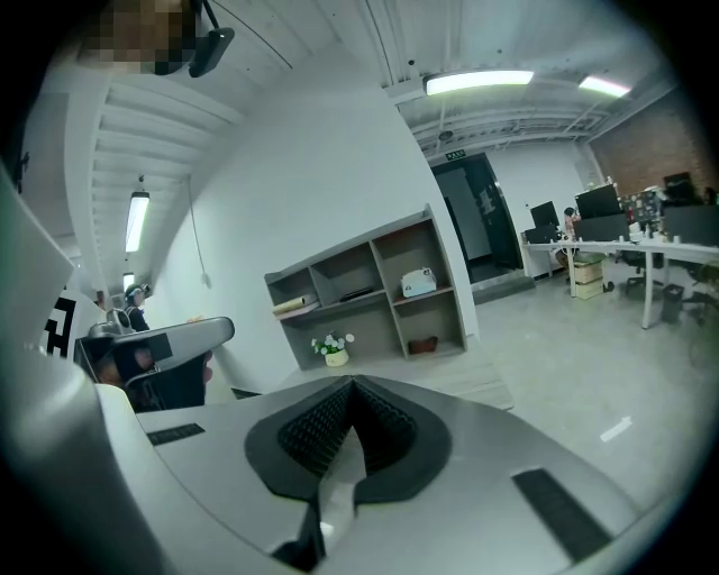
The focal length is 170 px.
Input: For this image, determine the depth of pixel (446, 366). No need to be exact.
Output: 0.54 m
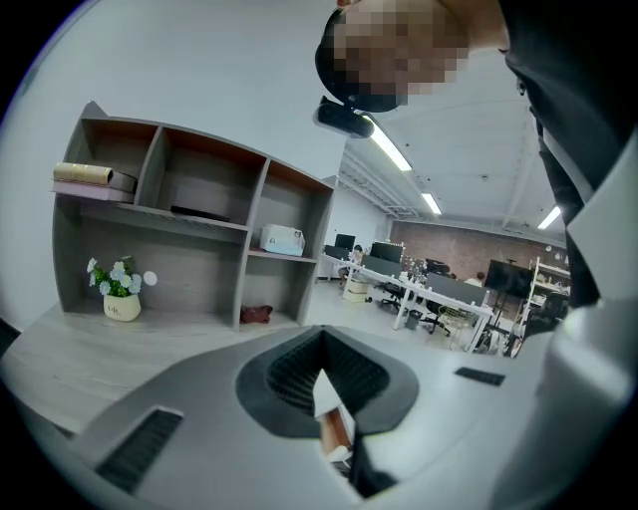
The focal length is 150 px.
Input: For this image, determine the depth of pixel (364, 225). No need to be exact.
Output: 4.08 m
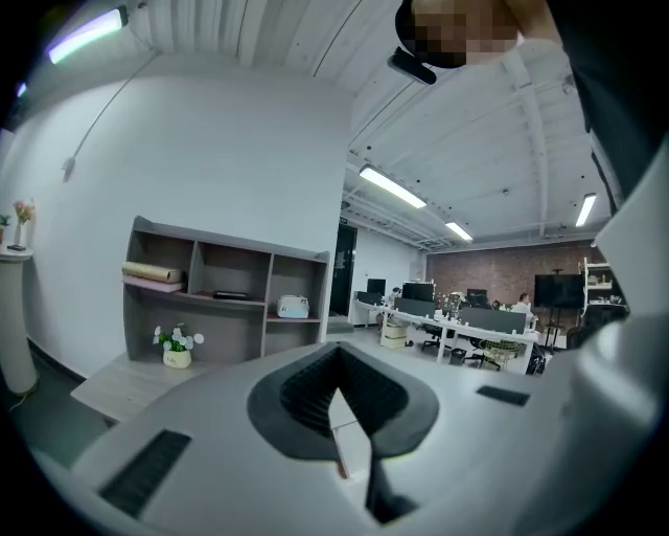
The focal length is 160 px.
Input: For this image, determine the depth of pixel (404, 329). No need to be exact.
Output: 2.57 m
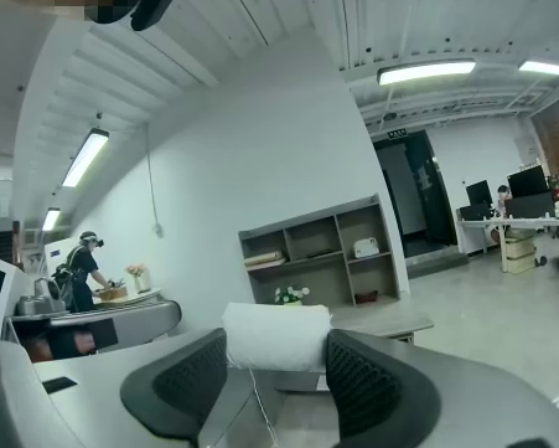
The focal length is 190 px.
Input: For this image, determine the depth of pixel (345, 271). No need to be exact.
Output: 1.03 m
